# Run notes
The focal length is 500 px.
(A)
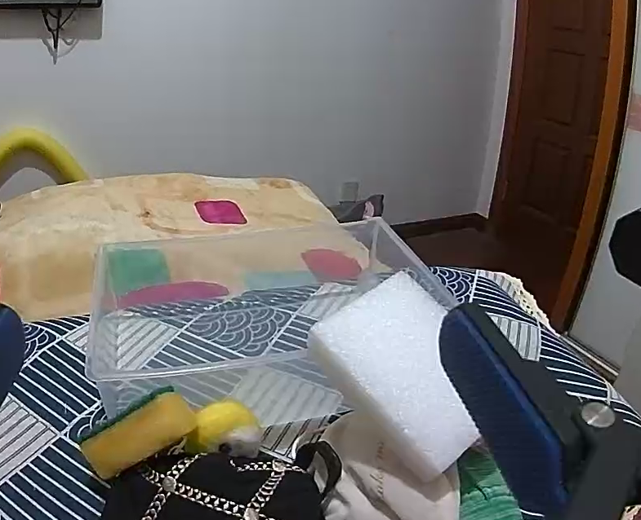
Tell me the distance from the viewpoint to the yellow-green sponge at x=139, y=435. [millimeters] ~253 millimetres
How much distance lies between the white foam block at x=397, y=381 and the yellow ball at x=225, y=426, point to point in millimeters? ~104 millimetres
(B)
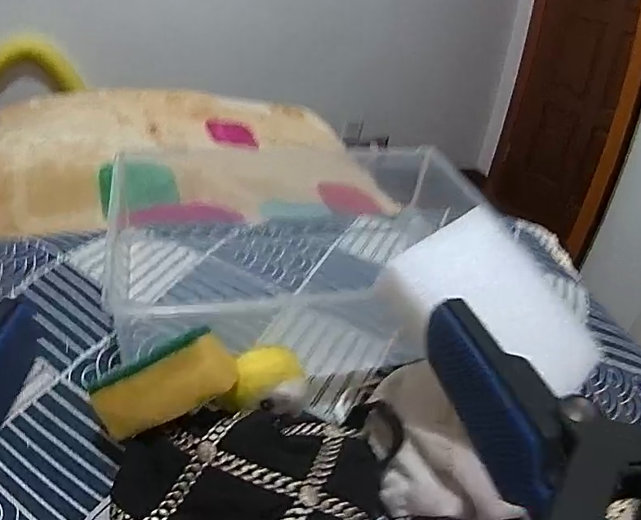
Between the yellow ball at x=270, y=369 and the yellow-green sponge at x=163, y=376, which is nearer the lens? the yellow-green sponge
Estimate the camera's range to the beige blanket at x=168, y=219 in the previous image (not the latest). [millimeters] ~857 millimetres
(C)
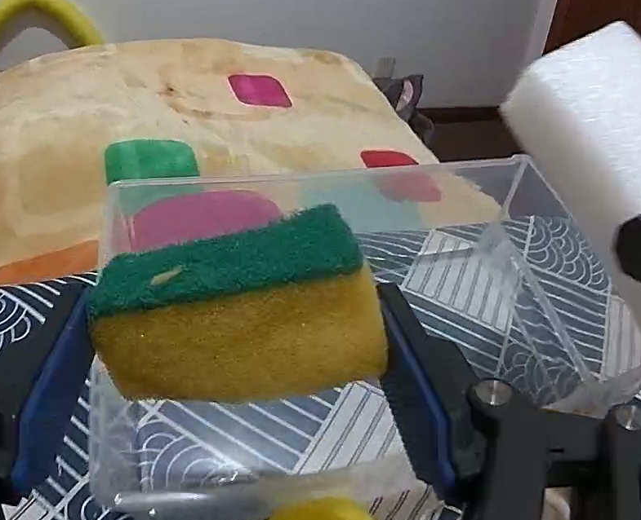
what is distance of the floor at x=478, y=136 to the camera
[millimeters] ~2150 millimetres
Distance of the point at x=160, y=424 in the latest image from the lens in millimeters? ~229 millimetres
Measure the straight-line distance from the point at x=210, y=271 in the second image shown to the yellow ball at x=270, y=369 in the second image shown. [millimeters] ~130 millimetres
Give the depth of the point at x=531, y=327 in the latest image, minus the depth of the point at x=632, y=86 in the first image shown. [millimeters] -872 millimetres
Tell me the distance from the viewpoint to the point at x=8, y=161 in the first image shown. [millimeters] ~1383 millimetres
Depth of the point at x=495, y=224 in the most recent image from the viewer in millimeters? ~332 millimetres
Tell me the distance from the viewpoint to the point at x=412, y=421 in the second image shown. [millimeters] ~250 millimetres
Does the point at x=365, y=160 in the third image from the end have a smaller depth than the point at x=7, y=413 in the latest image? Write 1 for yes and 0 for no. 0
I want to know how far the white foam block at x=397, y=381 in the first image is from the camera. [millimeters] ~274 millimetres
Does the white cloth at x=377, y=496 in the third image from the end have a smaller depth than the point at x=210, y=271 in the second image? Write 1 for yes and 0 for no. 1
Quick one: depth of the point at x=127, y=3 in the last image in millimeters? ~1256 millimetres
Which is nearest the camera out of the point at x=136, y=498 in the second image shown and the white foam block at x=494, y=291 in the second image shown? the point at x=136, y=498 in the second image shown
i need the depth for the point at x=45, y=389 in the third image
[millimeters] ~78 millimetres
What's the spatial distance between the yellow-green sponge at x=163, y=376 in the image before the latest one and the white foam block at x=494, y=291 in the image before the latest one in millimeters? ~161 millimetres
